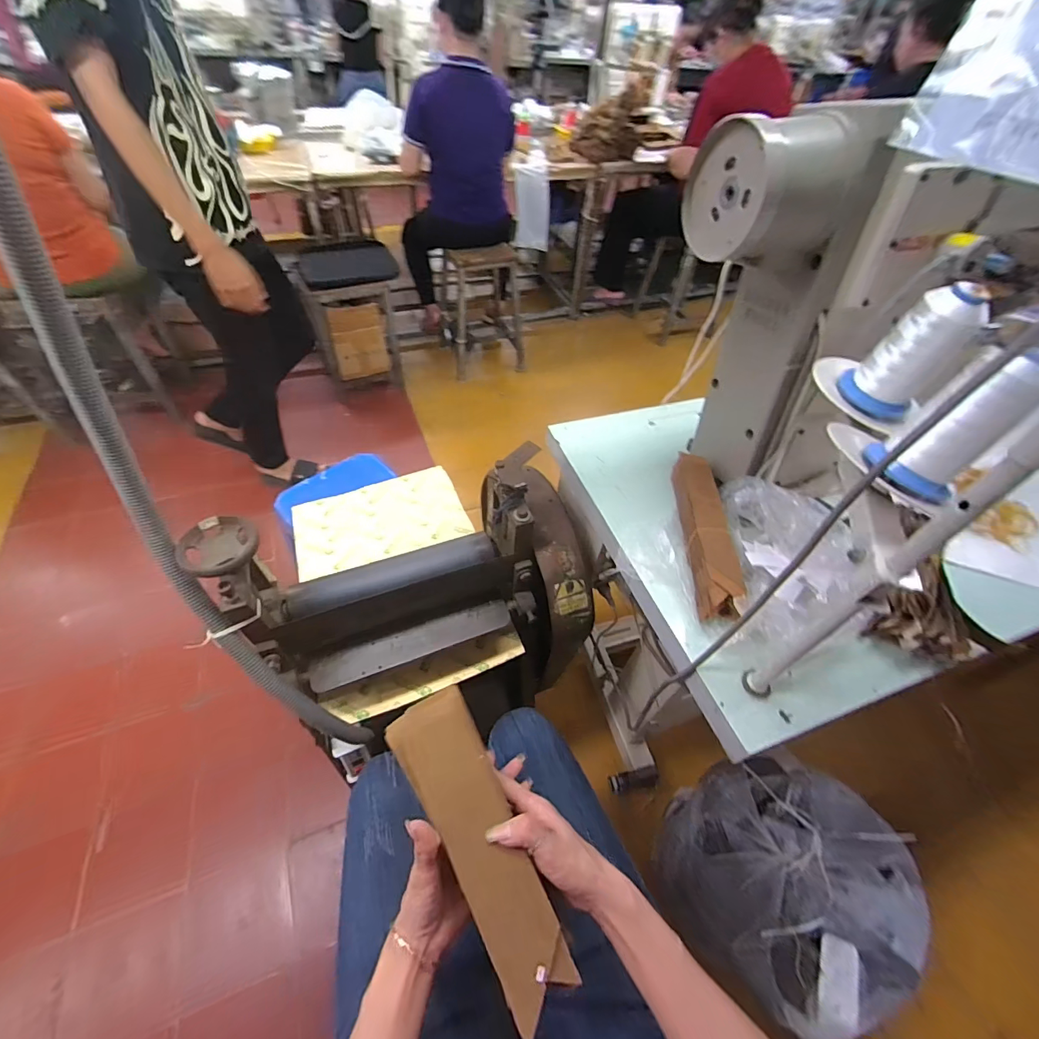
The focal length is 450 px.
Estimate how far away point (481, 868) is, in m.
0.369
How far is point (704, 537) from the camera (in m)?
0.569
